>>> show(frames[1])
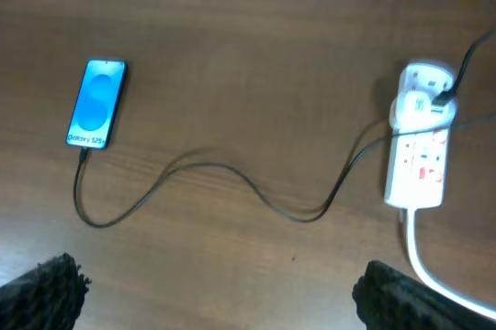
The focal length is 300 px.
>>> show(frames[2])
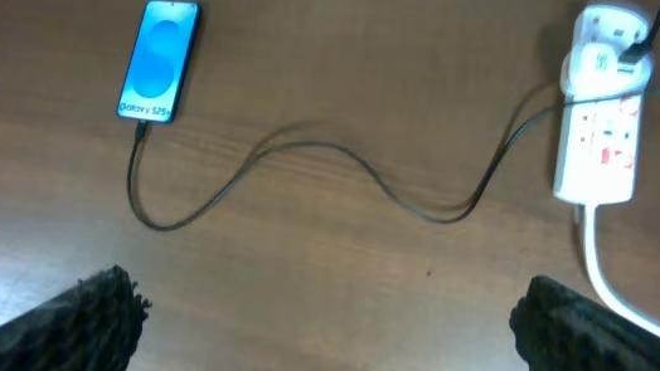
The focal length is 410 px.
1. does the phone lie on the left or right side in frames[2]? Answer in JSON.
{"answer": "left"}
